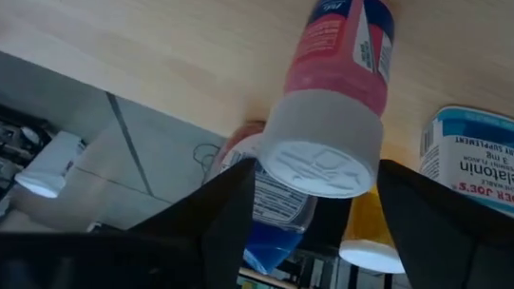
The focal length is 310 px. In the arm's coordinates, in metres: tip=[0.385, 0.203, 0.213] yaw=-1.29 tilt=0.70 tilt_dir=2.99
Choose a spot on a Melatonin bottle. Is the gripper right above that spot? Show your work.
Melatonin bottle: pixel (482, 165)
Spot straight below the gripper: (323, 174)
Gap right in the image ≈ 0.064 m
Gap up in the image ≈ -0.023 m (measured in the arm's xy plane; from this camera angle, the point appears above the landing spot)
Image right, in the arm's axes = (cos(yaw), sin(yaw)) = (cos(-1.29), sin(-1.29)) = (0.277, -0.961)
Image up, in the arm's axes = (-sin(yaw), cos(yaw)) = (0.961, 0.277)
Move = gap right × image right + gap up × image up = 0.064 × (0.277, -0.961) + (-0.023) × (0.961, 0.277) = (-0.004, -0.068) m
Goal = tip + move = (0.385, 0.203) + (-0.004, -0.068) = (0.381, 0.135) m
Distance to move = √((-0.004)² + (-0.068)²) = 0.068 m
Lined up (within 0.02 m)? 0.068 ≥ 0.02, so no
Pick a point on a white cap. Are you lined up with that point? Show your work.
White cap: pixel (322, 152)
Spot straight below the gripper: (323, 174)
Gap right in the image ≈ 0.000 m
Gap up in the image ≈ 0.027 m
Image right, in the arm's axes = (cos(yaw), sin(yaw)) = (cos(-1.29), sin(-1.29)) = (0.277, -0.961)
Image up, in the arm's axes = (-sin(yaw), cos(yaw)) = (0.961, 0.277)
Move = gap right × image right + gap up × image up = 0.000 × (0.277, -0.961) + 0.027 × (0.961, 0.277) = (0.026, 0.007) m
Goal = tip + move = (0.385, 0.203) + (0.026, 0.007) = (0.411, 0.210) m
Distance to move = √(0.026² + 0.007²) = 0.027 m
Lined up (within 0.02 m)? 0.027 ≥ 0.02, so no
